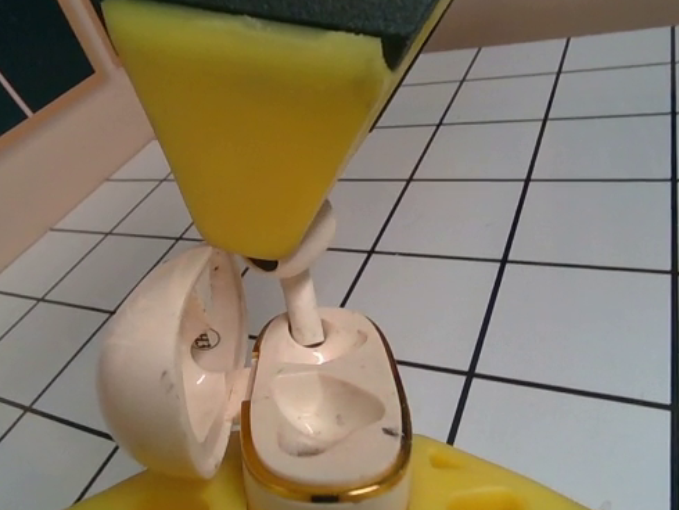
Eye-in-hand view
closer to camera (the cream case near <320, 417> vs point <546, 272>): The cream case near <320, 417>
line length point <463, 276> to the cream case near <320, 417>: 12.6in
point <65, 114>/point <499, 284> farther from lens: Point <65, 114>
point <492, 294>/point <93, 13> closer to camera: Point <492, 294>
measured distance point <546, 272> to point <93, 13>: 23.4in
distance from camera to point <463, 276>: 15.1in
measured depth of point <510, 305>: 13.9in
